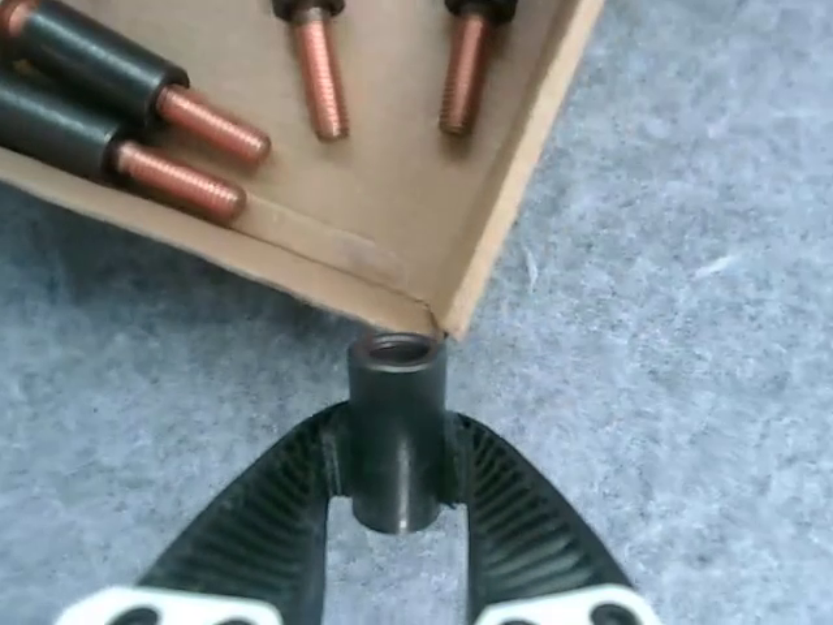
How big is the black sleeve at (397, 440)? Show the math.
True size ≈ 3.9 cm
Endpoints: (397, 333), (397, 533)
Size in the image = 533 - 333 = 200 px
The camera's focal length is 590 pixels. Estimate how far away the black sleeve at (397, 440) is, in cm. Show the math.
Distance = focal length × true size / size in the image = 590 × 3.9 / 200 = 11.5 cm
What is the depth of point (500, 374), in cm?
16.6
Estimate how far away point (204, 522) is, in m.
0.087
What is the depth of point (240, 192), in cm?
15.3
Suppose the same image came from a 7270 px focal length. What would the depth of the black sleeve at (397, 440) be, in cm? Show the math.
Distance = focal length × true size / size in the image = 7270 × 3.9 / 200 = 141.8 cm
